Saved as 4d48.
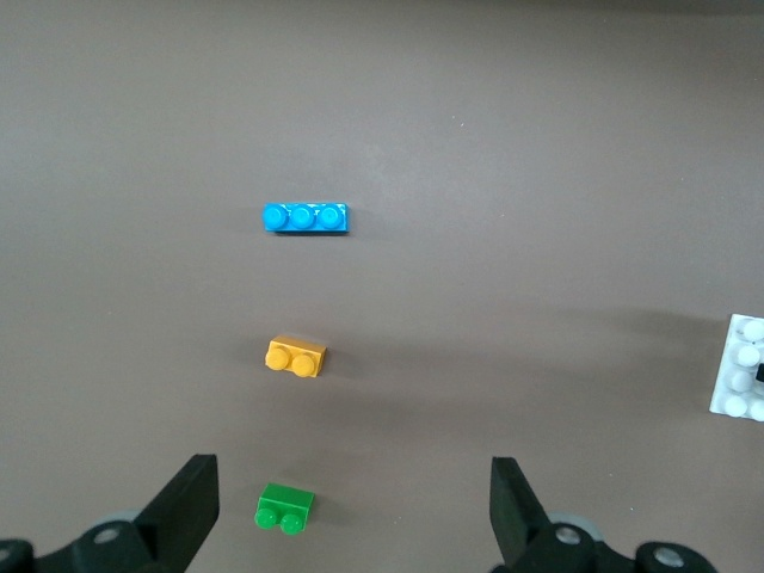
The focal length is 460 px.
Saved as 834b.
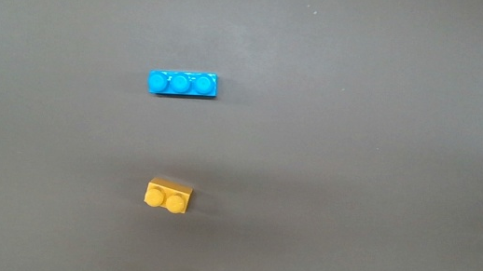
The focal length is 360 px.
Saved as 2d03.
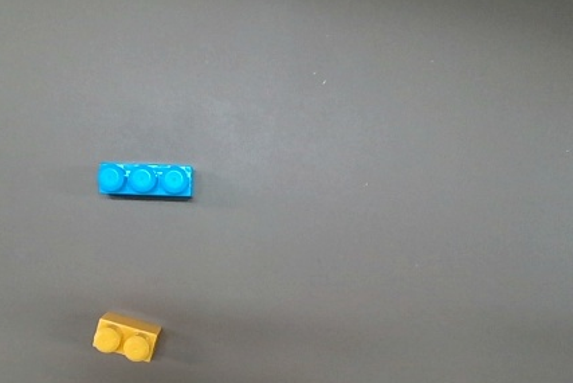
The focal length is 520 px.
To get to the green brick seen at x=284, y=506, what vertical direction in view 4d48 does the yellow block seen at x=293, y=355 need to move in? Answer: down
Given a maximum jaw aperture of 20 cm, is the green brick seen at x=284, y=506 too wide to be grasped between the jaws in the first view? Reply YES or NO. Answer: NO
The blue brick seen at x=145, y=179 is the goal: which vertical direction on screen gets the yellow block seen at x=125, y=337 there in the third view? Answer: up
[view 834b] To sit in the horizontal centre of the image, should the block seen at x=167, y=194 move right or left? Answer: right
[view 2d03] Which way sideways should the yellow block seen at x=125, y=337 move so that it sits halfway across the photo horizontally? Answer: right
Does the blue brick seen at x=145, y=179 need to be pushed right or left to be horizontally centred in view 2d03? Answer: right
